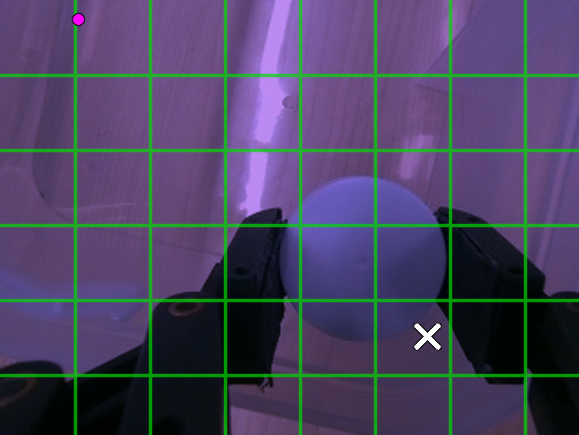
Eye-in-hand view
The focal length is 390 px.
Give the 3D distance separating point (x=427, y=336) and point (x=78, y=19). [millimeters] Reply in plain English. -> Estimated: 206 millimetres.
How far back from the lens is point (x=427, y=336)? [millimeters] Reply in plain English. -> Somewhere near 171 millimetres.
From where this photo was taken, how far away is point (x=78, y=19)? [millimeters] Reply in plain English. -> Close to 176 millimetres.
